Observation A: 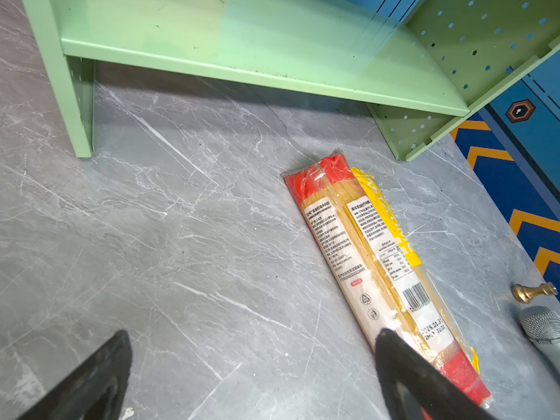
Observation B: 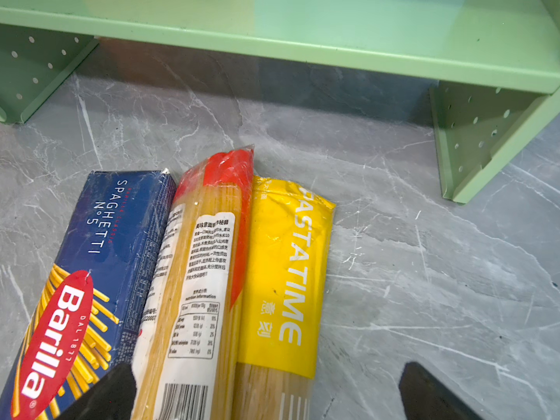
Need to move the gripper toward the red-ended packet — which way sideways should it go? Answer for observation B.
left
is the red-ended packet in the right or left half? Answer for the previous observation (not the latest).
right
